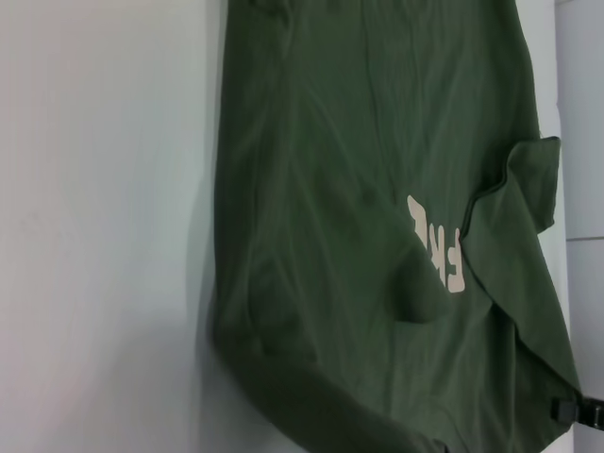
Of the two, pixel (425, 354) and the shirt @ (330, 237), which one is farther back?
Pixel (425, 354)
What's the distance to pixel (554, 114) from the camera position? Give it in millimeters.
Approximately 830 millimeters
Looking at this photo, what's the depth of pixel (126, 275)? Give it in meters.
Approximately 0.168 meters
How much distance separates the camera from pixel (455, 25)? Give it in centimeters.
Approximately 43.9 centimeters
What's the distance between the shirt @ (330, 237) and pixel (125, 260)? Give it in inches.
Approximately 4.2 inches
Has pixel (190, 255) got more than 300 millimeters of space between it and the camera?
No
